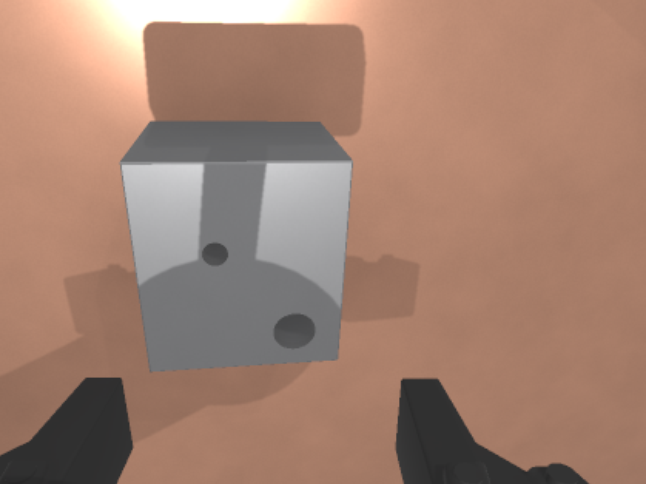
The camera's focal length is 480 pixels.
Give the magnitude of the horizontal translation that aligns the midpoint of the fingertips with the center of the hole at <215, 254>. 2.5 centimetres.
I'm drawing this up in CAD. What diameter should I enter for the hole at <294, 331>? 1.3 centimetres.
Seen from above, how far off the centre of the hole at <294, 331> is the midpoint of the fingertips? 1.3 centimetres.
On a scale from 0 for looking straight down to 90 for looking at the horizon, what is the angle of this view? 26°.
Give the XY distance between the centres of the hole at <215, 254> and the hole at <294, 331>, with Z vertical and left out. 3.5 centimetres.
